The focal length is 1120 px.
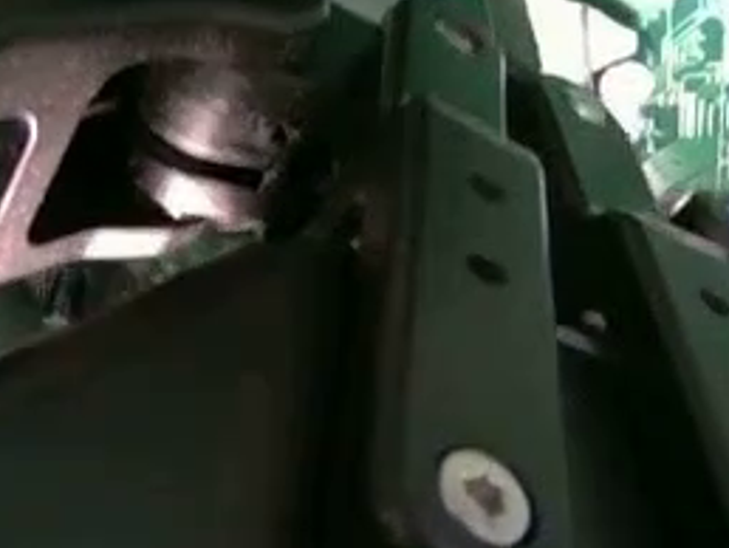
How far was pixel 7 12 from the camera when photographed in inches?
3.80

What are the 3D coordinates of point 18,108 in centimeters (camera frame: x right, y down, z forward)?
(-3.1, -1.5, 10.2)

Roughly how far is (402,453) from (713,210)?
7.4 cm

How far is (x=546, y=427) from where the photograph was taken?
0.268 feet

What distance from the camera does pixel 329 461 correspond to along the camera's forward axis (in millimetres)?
79

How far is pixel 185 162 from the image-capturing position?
12.8 centimetres

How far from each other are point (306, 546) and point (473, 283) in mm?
27

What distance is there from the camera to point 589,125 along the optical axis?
13.7cm

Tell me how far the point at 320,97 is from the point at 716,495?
64 mm

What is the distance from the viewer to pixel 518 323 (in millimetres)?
90

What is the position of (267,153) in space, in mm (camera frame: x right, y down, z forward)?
(-11, -13, 128)

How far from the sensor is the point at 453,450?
7.5 cm

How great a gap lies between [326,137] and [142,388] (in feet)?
0.187

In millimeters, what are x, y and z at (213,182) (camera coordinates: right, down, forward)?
(-17, -10, 129)

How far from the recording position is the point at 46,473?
68 millimetres

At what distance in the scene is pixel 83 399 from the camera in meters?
0.074
